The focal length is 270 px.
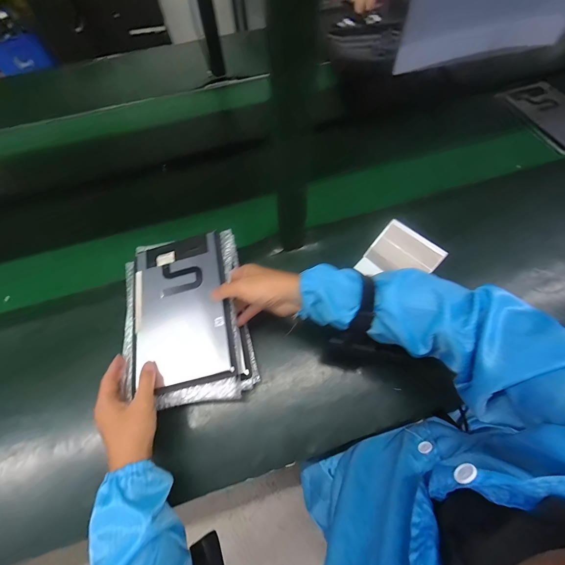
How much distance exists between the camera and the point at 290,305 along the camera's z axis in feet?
1.254

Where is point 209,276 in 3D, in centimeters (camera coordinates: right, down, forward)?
(-12.3, -1.0, 46.3)

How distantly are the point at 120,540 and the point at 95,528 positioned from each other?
0.035 metres

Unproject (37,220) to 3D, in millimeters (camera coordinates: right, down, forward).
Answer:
(-493, -125, 553)

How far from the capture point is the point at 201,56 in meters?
0.848

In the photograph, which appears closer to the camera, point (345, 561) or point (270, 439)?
point (345, 561)

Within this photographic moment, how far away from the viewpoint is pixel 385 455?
40.8 cm

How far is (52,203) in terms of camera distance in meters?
0.558

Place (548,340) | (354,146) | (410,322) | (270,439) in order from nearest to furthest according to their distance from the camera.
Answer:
(548,340) → (410,322) → (270,439) → (354,146)

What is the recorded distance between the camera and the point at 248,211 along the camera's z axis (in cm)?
66.5

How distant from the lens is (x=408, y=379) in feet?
1.433

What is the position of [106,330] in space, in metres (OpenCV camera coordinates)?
(-0.368, 0.101, 0.575)

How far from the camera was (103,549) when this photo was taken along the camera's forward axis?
28.8 cm

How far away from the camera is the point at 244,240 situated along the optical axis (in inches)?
26.76

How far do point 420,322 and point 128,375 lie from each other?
1.409 feet

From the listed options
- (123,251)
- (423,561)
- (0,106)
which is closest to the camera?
(423,561)

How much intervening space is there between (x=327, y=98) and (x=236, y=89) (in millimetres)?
381

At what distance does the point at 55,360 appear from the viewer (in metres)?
0.500

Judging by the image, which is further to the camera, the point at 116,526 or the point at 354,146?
the point at 354,146

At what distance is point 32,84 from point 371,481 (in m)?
2.021

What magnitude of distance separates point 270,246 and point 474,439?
456mm

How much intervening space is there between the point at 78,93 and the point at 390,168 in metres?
1.708

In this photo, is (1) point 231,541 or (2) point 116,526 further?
(1) point 231,541
